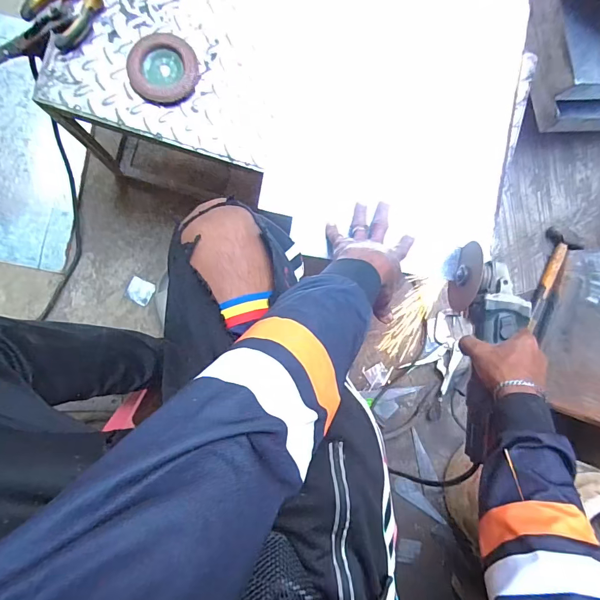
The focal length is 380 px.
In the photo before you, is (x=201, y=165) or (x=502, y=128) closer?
(x=502, y=128)

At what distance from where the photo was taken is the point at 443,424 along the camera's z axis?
850 mm

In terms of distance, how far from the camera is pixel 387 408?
85.5 centimetres

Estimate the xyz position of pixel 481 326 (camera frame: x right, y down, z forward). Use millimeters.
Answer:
(243, 35, 506)

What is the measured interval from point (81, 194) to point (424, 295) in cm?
71.2

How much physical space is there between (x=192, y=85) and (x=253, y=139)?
0.105 m

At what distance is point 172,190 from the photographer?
0.808 m

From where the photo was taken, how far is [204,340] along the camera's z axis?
323mm

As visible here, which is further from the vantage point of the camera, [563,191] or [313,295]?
[563,191]

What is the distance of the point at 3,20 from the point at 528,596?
4.090 feet

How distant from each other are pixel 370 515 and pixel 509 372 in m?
0.235

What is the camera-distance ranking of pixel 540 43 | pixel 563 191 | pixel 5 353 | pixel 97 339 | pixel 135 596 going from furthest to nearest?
pixel 563 191 > pixel 540 43 > pixel 97 339 > pixel 5 353 > pixel 135 596

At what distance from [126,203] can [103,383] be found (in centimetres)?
43.1

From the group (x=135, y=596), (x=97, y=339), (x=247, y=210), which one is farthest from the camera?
(x=97, y=339)

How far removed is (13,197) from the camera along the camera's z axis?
30.62 inches

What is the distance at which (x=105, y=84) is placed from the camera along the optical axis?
20.24 inches

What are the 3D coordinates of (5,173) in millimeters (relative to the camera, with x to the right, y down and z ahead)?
(-604, -259, 777)

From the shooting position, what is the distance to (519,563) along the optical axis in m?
0.318

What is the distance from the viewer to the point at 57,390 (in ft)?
1.553

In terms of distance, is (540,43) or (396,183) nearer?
(396,183)

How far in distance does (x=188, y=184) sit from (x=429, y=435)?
772 mm

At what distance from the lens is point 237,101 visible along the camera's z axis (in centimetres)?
53.3

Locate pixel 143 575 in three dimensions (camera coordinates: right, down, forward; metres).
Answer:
(-0.053, 0.094, 0.129)
